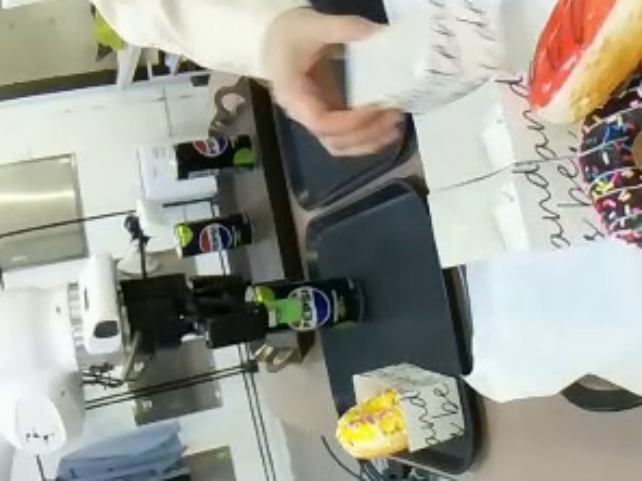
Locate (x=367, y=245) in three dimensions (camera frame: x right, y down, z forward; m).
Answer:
(0.046, 0.005, 0.780)

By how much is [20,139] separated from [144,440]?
1627 millimetres

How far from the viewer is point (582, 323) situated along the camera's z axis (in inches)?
17.42

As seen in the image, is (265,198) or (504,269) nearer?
(504,269)

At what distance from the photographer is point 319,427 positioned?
101.9 cm

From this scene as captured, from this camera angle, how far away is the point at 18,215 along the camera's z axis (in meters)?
3.641

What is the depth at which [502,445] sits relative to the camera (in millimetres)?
592

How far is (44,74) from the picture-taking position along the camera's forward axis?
3.812 metres

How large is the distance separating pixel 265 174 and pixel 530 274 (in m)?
0.578

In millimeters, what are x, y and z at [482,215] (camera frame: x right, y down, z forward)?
(102, -16, 489)

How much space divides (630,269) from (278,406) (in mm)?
864

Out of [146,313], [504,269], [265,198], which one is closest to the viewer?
[504,269]

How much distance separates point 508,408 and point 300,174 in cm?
43.8

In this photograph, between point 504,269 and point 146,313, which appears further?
point 146,313

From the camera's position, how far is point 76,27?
386.3 cm

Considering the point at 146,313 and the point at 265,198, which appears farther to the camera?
the point at 265,198

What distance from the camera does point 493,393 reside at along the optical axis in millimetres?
511

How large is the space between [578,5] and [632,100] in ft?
0.169

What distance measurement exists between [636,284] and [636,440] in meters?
0.109

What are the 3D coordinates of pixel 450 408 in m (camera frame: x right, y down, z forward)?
(0.105, 0.138, 0.630)

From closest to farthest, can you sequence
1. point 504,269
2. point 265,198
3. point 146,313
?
point 504,269 < point 146,313 < point 265,198

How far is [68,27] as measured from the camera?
3.852m

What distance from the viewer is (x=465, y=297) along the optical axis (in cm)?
61.2
